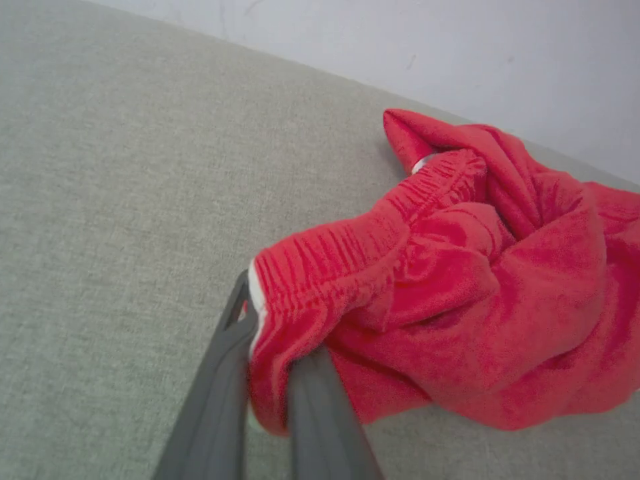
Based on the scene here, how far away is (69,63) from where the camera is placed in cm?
20.0

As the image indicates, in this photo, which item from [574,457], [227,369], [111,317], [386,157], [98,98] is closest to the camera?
[227,369]

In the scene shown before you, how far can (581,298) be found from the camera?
0.466ft

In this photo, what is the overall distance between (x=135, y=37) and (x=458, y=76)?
1.422ft

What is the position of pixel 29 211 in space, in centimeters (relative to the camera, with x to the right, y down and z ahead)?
(-13.0, -1.2, 13.1)

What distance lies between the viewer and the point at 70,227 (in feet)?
0.437

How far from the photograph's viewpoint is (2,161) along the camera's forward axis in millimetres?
140

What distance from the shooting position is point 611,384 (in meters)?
0.158

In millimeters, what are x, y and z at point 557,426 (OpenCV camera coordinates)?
(113, 89, 169)

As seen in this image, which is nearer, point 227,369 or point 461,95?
point 227,369

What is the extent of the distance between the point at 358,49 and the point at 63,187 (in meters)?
0.436

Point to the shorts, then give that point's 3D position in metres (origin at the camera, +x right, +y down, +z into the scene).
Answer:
(487, 299), at (0.062, 0.022, 0.132)

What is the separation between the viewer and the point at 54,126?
162mm

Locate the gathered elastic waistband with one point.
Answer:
(333, 260)

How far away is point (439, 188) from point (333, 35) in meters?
0.381

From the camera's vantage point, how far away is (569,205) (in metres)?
0.176

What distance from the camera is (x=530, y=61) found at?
1.570 ft

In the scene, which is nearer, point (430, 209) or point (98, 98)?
point (430, 209)
